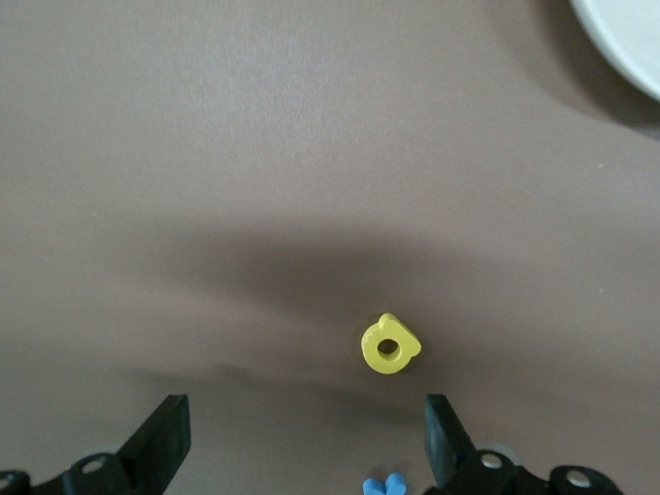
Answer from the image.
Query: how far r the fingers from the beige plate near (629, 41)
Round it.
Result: My estimate: 20cm.
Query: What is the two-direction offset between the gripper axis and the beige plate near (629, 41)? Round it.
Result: Go 13cm to the right and 15cm up.
